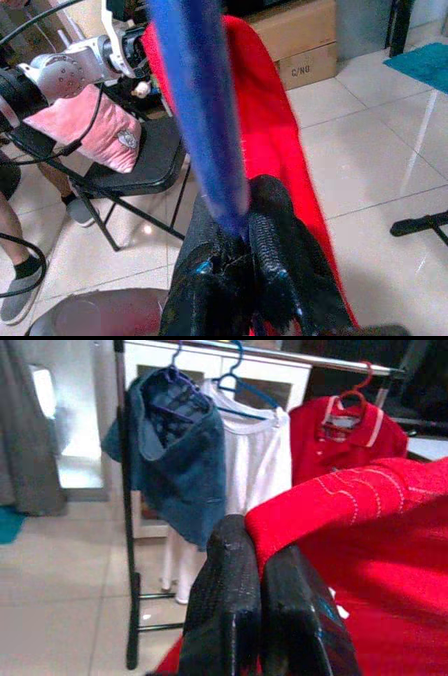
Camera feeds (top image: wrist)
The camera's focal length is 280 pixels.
> Which is at less depth: the point at (38, 321) or the point at (374, 211)?
point at (38, 321)
> Tell me the distance from the viewpoint to the folding chair at (141, 168). Measure in meters. Number only.
0.991
> Which is at a greater distance from the camera, the point at (18, 67) or the point at (160, 184)?
point at (160, 184)
> Estimate how far from the lens the point at (110, 12) is. Measure in meters. Number only.
0.343
> Guess how far the point at (124, 21) is from the lens. Measure in meters. Number only.
0.364
> distance from camera to the point at (219, 224)? Measure in meters. Number only.
0.068
> Measure the straight-line distance from the folding chair at (141, 168) to the point at (219, 224). Measure in meters. Number only.
0.966
> For the log: distance between the point at (124, 21) and the point at (110, 12)? Measure in meters. Number only.
0.024
